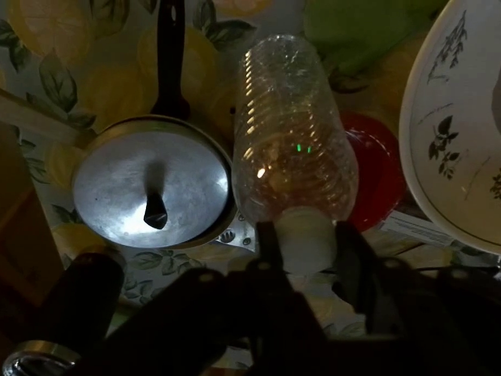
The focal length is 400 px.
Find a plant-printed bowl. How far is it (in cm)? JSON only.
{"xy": [472, 128], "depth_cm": 38.1}
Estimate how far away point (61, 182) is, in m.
0.475
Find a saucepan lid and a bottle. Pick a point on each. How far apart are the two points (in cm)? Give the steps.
Saucepan lid: at (189, 190), depth ≈ 38.9 cm
Bottle: at (292, 125), depth ≈ 19.5 cm
Difference in the image plane ≈ 7.8 cm
Depth difference = 38.9 − 19.5 = 19.4 cm
Distance = √(difference in the image plane² + depth difference²) = √(7.8² + 19.4²) = 20.9 cm
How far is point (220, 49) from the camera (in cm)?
37.0
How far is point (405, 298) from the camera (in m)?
0.102
